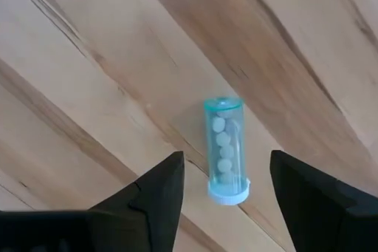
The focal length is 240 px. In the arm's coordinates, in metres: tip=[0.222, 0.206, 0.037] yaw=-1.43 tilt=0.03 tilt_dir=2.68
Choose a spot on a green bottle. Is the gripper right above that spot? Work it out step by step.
Green bottle: at (225, 150)
Where the gripper would land: (227, 125)
Error right in the image ≈ -0.001 m
Error up in the image ≈ -0.018 m
Image right, in the arm's axes = (cos(yaw), sin(yaw)) = (cos(-1.43), sin(-1.43)) = (0.140, -0.990)
Image up, in the arm's axes = (-sin(yaw), cos(yaw)) = (0.990, 0.140)
Move = error right × image right + error up × image up = -0.001 × (0.140, -0.990) + (-0.018) × (0.990, 0.140) = (-0.018, -0.002) m
New position = tip + move = (0.222, 0.206) + (-0.018, -0.002) = (0.204, 0.204) m
Distance to move = √((-0.018)² + (-0.002)²) = 0.018 m
Lined up (within 0.02 m)? 0.018 < 0.02, so yes
